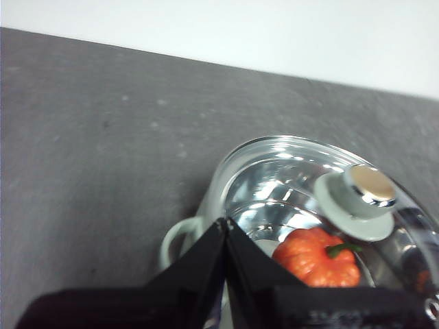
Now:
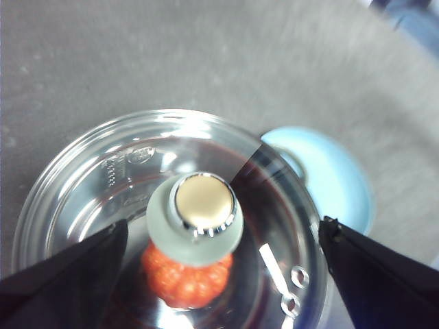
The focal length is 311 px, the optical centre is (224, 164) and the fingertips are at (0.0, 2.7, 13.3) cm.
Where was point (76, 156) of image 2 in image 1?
[254, 148]
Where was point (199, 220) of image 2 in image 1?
[368, 192]
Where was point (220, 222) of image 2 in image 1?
[385, 200]
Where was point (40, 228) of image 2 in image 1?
[222, 183]
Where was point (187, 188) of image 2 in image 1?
[359, 170]
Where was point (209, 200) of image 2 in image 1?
[376, 183]
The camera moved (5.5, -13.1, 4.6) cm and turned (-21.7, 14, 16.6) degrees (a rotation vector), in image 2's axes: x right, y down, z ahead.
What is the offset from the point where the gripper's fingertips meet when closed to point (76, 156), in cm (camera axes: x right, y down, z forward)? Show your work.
Match in image 1: (254, 148)
Lens distortion: small
With the camera's turn undone = (254, 148) rotated by (21.7, -14, -16.6) degrees = (152, 24)
Parallax in y = 24 − 156 = -132 px
Pixels from centre = 24 − 164 = -140 px
Depth = (focal length × move down − pixels from centre × move ahead) / parallax = (311 × (-13.1) − (-140) × 4.6) / (-132) = (-4074.1 − (-644)) / (-132) = -3430.1 / (-132) = 26.0 cm
Right of the camera = (x − centre x) × depth / focal length = (76 − 224) × 26.0 / 311 = -12.4 cm
Down from the camera = (y − centre y) × depth / focal length = (156 − 164) × 26.0 / 311 = -0.7 cm
Offset = (right, down, depth) − fingertips = (-12.4, -0.7, 26.0) − (0.0, 2.7, 13.3) = (-12.4, -3.4, 12.7) cm
Between the fingers? no
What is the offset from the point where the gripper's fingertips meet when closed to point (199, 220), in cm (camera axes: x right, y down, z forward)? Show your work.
Match in image 1: (368, 192)
Lens distortion: small
With the camera's turn undone = (368, 192) rotated by (21.7, -14, -16.6) degrees = (274, 43)
Parallax in y = 43 − 220 = -177 px
Pixels from centre = 43 − 164 = -121 px
Depth = (focal length × move down − pixels from centre × move ahead) / parallax = (311 × (-13.1) − (-121) × 4.6) / (-177) = (-4074.1 − (-556.6)) / (-177) = -3517.5 / (-177) = 19.9 cm
Right of the camera = (x − centre x) × depth / focal length = (199 − 224) × 19.9 / 311 = -1.6 cm
Down from the camera = (y − centre y) × depth / focal length = (220 − 164) × 19.9 / 311 = 3.6 cm
Offset = (right, down, depth) − fingertips = (-1.6, 3.6, 19.9) − (0.0, 2.7, 13.3) = (-1.6, 0.9, 6.6) cm
Between the fingers? no
